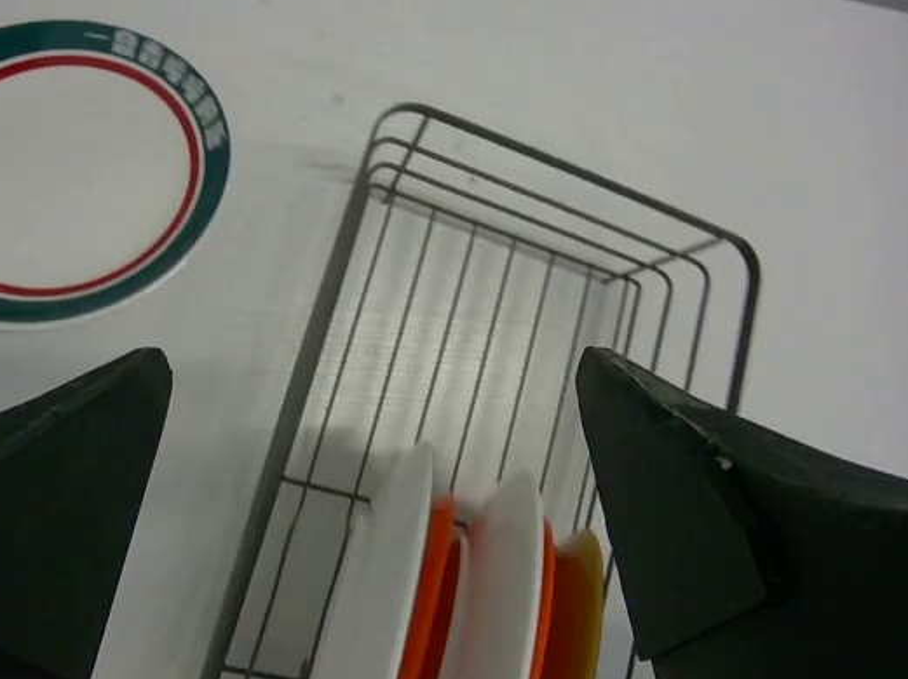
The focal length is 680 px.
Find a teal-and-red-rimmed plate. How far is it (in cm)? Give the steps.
Location: (39, 173)
Opposite edges: (40, 21), (40, 324)
Apparent span = 324 - 21 = 303 px
Real span: about 18.4 cm
Depth = focal length * real span / apparent span = 680 * 18.4 / 303 = 41.3 cm
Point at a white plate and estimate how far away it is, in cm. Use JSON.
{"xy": [508, 531], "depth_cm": 30.9}
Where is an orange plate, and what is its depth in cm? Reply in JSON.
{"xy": [577, 584], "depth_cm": 33.2}
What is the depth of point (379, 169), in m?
0.46
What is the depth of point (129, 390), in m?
0.13
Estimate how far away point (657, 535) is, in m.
0.10
